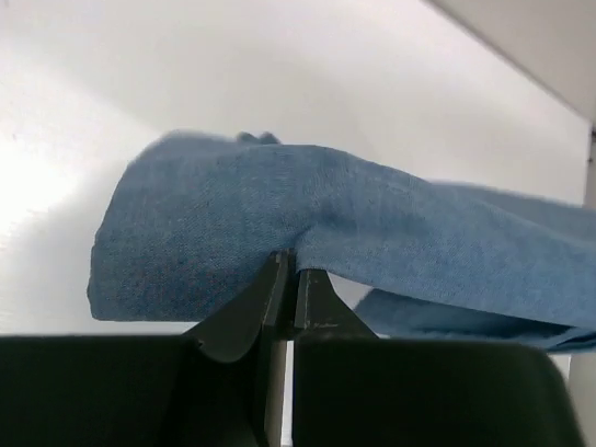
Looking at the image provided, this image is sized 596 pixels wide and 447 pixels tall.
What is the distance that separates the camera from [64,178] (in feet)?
1.205

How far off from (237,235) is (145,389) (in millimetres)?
121

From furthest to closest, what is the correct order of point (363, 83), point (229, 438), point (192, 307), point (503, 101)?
point (503, 101), point (363, 83), point (192, 307), point (229, 438)

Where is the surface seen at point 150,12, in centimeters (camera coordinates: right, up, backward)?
(-13.9, 19.9, -40.3)

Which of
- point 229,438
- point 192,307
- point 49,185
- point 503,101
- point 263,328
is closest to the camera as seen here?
point 229,438

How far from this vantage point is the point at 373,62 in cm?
54.1

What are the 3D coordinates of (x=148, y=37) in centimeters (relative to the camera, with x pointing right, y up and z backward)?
(-14.0, 17.4, -40.2)

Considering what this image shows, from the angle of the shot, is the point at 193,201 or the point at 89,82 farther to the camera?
the point at 89,82

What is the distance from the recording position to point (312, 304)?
0.325 feet

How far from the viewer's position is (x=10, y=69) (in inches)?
13.75

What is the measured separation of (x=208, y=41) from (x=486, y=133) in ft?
1.478

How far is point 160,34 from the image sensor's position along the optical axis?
0.408 meters

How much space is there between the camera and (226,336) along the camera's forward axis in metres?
0.080

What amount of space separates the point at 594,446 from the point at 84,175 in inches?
37.10

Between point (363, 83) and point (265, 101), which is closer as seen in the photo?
point (265, 101)

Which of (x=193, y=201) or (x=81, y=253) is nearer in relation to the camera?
(x=193, y=201)

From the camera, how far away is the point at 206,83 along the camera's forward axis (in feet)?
1.410

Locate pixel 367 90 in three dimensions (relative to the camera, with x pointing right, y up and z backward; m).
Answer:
(0.087, 0.167, -0.535)

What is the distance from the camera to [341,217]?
164 millimetres

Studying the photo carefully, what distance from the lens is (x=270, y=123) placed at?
0.464 meters

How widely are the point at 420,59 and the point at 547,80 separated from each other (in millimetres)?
299

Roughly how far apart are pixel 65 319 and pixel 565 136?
0.853m
